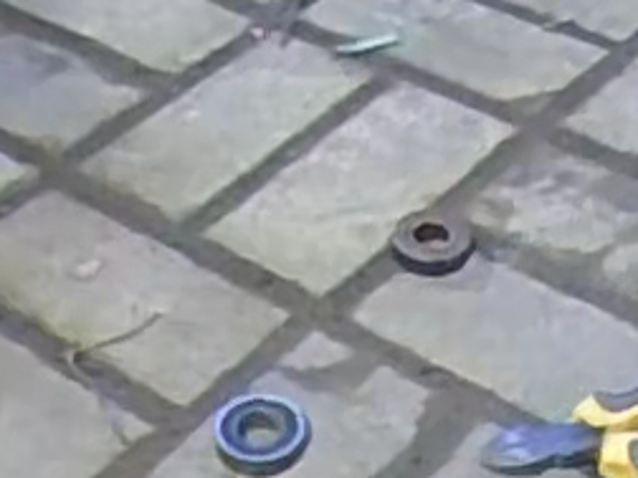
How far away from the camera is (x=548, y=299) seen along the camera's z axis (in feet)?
2.52

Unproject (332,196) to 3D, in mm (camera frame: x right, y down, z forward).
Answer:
(7, -24, 837)

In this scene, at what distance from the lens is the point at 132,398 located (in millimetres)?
724

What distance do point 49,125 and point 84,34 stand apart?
90 mm

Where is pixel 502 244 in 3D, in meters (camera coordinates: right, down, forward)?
(0.098, 0.003, 0.808)

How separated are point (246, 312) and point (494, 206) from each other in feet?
0.52

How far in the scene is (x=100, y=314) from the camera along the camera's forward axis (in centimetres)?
77.1

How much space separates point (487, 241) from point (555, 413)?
0.397 feet

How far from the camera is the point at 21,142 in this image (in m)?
0.89

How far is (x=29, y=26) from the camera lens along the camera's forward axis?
0.98 metres

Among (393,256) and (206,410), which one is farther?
(393,256)

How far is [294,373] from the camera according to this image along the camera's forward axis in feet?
2.39

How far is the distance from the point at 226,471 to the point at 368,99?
0.30 meters

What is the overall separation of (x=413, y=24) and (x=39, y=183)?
0.27 metres

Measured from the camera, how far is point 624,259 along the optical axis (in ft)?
2.60

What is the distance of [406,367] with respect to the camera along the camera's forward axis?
28.97 inches

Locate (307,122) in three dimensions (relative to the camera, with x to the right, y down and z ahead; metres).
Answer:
(-0.007, -0.069, 0.892)

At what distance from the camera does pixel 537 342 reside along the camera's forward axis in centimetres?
74.9

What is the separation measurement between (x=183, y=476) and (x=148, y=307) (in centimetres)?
12.1
